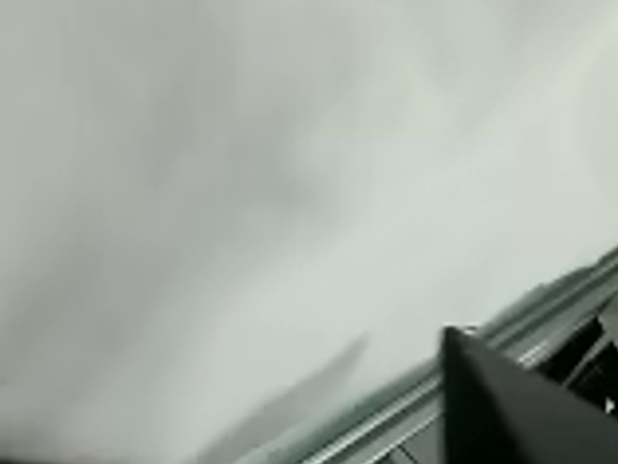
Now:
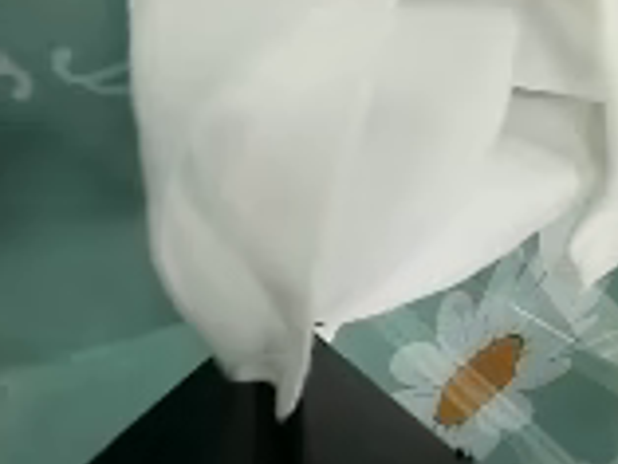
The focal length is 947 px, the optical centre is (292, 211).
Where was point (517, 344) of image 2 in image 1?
out of view
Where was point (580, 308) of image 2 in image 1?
out of view
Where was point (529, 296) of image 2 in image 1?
out of view
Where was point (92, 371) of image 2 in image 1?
out of view
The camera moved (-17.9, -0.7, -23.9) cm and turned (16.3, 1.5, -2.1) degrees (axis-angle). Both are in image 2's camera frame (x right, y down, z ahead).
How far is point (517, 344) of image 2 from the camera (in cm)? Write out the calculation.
In image 1: out of view, so can't triangulate
Depth by eye ≈ 30.7 cm
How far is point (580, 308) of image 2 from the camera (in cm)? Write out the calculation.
In image 1: out of view, so can't triangulate
Depth by eye ≈ 32.1 cm
